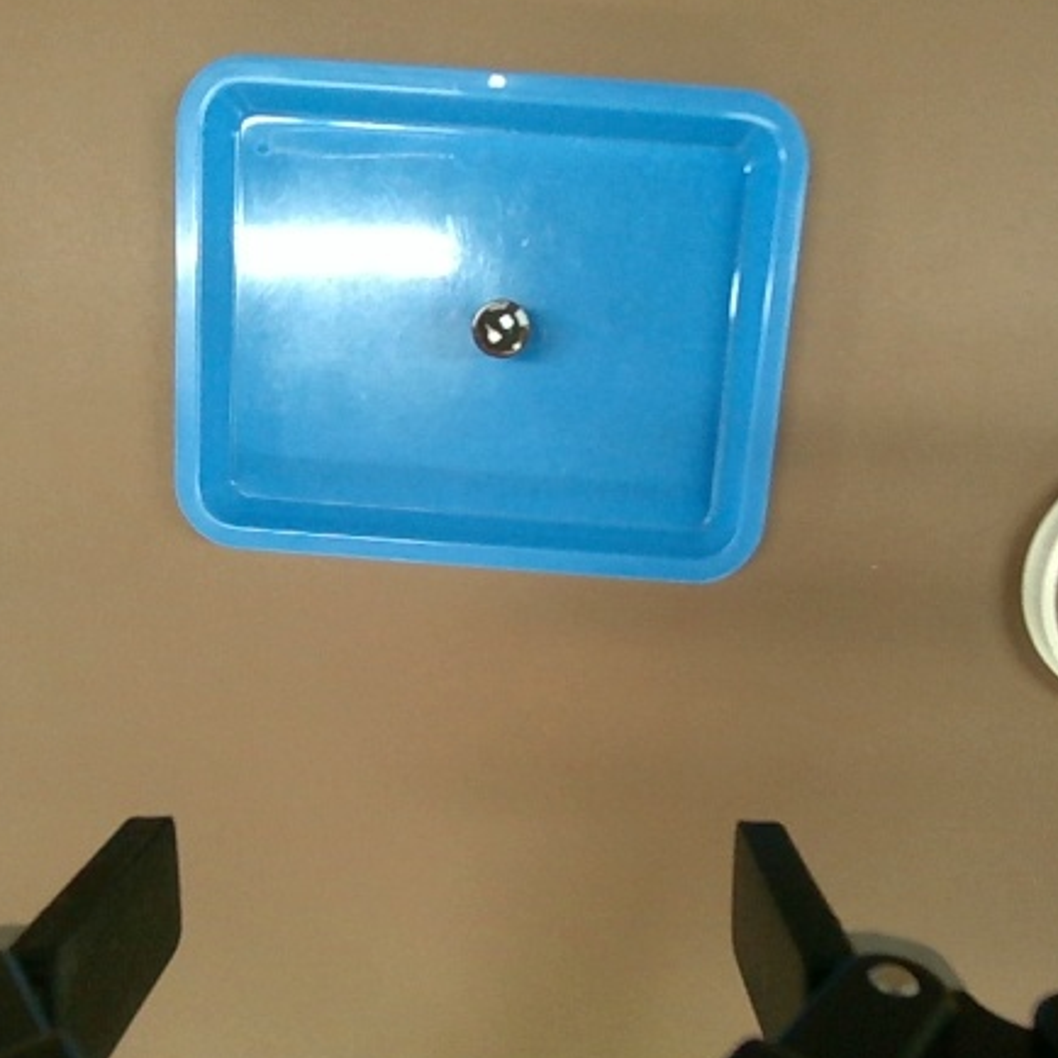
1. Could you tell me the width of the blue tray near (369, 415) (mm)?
332 millimeters
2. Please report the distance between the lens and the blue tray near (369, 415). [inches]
21.6 inches
